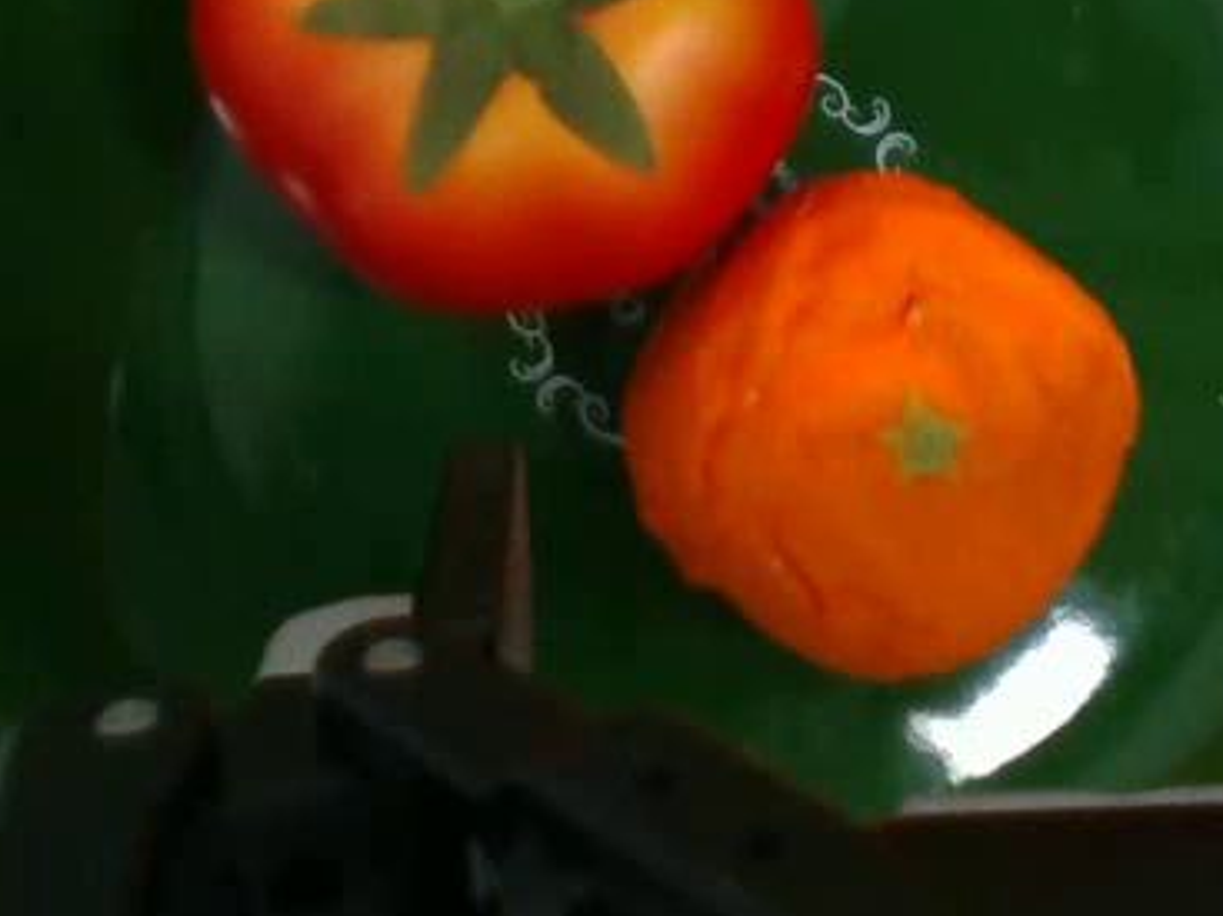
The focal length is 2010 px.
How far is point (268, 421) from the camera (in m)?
0.265
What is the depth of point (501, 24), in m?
0.226
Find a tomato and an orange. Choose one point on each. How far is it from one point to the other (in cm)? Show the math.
Tomato: pixel (508, 38), depth ≈ 22.6 cm
Orange: pixel (884, 414), depth ≈ 22.8 cm
Offset across the image ≈ 6.0 cm
Depth offset = 22.8 - 22.6 = 0.2 cm
Total distance = sqrt(offset across the image^2 + depth offset^2) = sqrt(6.0^2 + 0.2^2) = 6.0 cm
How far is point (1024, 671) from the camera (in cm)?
26.9
